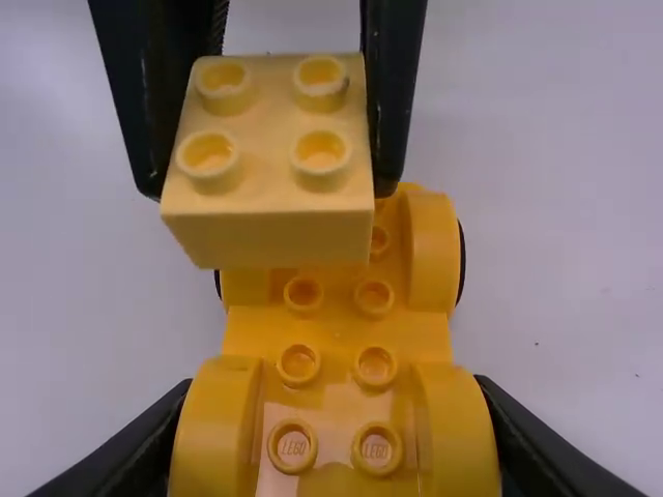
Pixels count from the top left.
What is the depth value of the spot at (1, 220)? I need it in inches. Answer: Around 5.6 inches.
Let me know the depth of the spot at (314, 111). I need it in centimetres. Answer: The depth is 6.8 centimetres.
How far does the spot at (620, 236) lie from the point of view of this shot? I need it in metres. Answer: Roughly 0.136 metres.
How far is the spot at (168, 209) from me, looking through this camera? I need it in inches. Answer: Somewhere near 2.4 inches.
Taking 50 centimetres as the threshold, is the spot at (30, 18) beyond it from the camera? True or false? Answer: false
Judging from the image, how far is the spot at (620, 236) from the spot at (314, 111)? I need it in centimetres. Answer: ~12.2 centimetres
